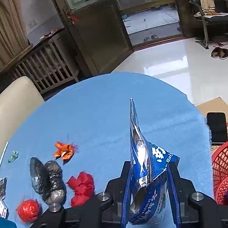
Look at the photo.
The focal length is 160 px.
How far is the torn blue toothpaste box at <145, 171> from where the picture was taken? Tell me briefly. It's about 3.9 in away.
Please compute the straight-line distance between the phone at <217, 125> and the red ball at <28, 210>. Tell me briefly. Around 25.1 in, point to point.
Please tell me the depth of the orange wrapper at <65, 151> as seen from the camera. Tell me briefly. Around 16.6 in.
